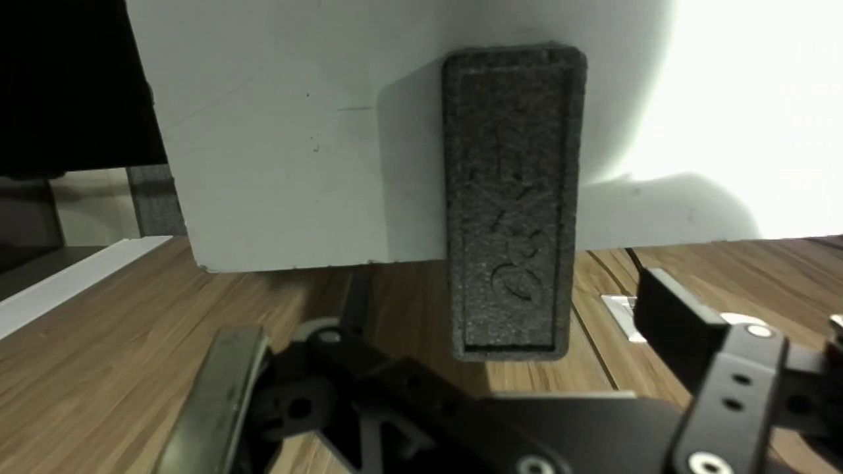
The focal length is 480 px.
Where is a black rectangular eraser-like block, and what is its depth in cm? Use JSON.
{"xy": [514, 89], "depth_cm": 16.5}
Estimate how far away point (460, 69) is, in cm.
16.5
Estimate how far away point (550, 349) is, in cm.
19.5
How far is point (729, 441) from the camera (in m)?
0.07
